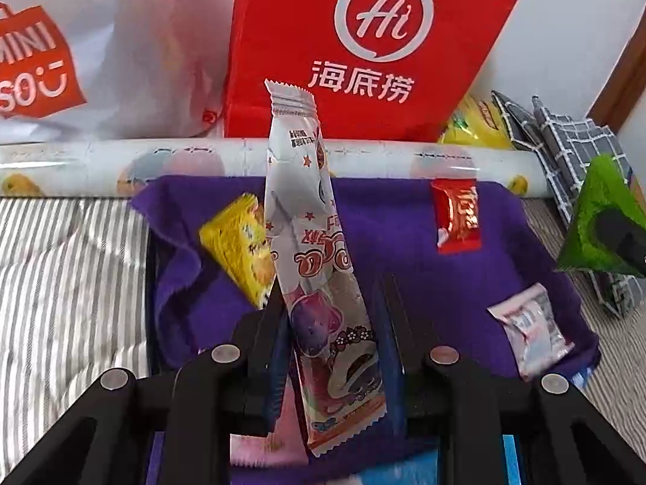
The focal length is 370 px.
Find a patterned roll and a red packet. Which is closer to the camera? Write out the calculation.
Patterned roll: pixel (221, 167), depth ≈ 26.2 cm
Red packet: pixel (457, 215), depth ≈ 31.9 cm
Compare the depths: 26.2 < 31.9
Answer: patterned roll
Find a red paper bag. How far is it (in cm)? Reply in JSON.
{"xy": [376, 11], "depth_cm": 26.7}
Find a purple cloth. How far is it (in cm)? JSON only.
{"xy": [400, 263], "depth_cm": 29.5}
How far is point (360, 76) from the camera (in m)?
0.310
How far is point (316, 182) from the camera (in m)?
0.098
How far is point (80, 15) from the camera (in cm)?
16.9
